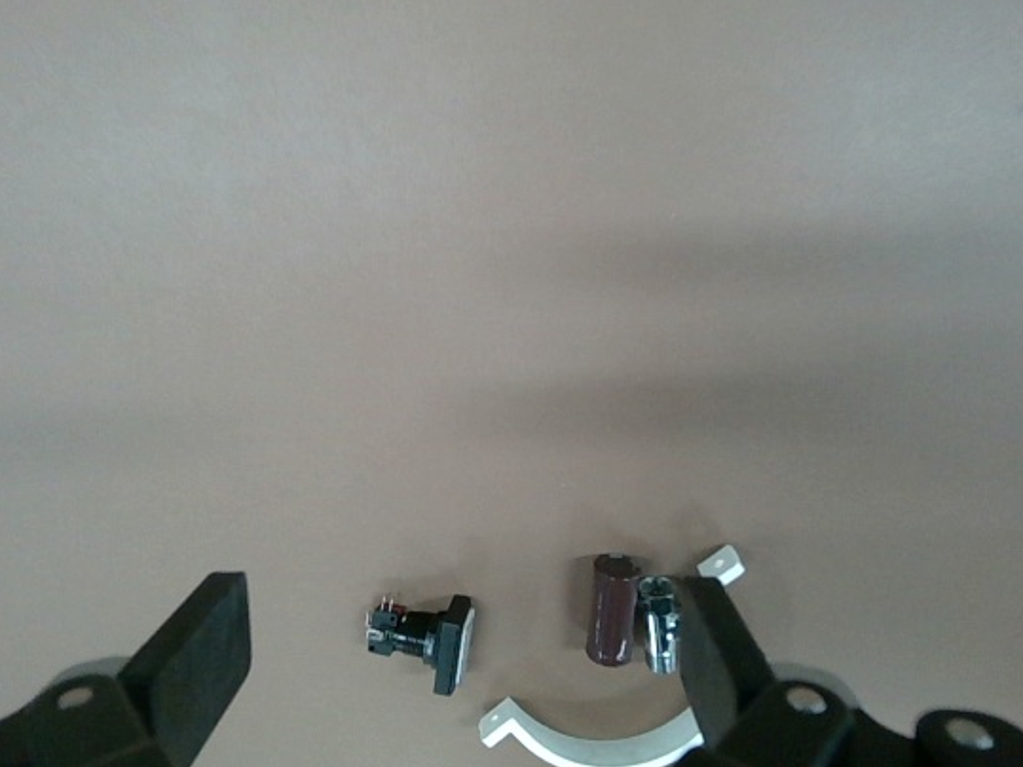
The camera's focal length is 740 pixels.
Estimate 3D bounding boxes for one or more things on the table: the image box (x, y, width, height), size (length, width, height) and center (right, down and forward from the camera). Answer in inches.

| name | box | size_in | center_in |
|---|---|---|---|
| dark brown cylinder | [586, 552, 56, 114] | [2.4, 1.0, 1.1] | [2.4, 5.4, 18.2] |

